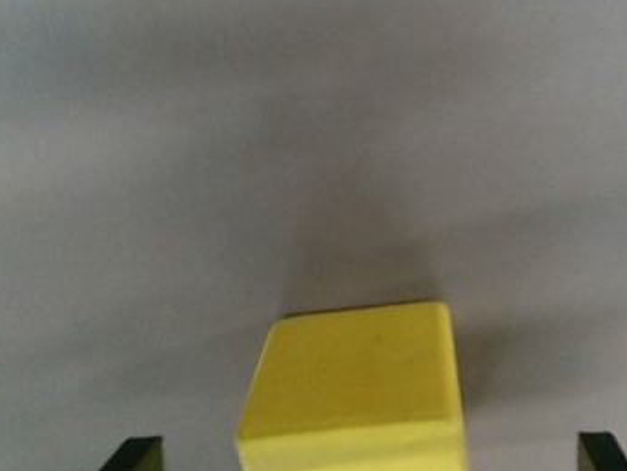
Input: Checking: how far is pixel (591, 311) from my camera right now? Reply in plain English.
Output: 7.5 inches.
Input: Please tell me the depth of the block @ (363, 444) as seen from the camera. Reply in plain English.
Output: It's about 6.2 inches away.
Input: which of pixel (507, 369) and pixel (314, 68) does the camera see from farther away
Reply in plain English.
Output: That would be pixel (507, 369).
Input: How far is pixel (485, 84) from me, looking through this camera? Reply in plain English.
Output: The depth is 6.6 inches.
Input: the depth at pixel (2, 152)? Reply in plain English.
Output: Approximately 7.6 inches.
Input: what is distance of pixel (503, 97) to the camera
Reply in plain English.
Output: I'd estimate 6.6 inches.
Input: Give the depth of pixel (130, 42) relative to the camera. Reply in plain English.
Output: 6.9 inches or so.
Input: How much distance lies between pixel (503, 97) and the block @ (363, 444), point to point? Reply in plain English.
Output: About 3.5 inches, straight-line.
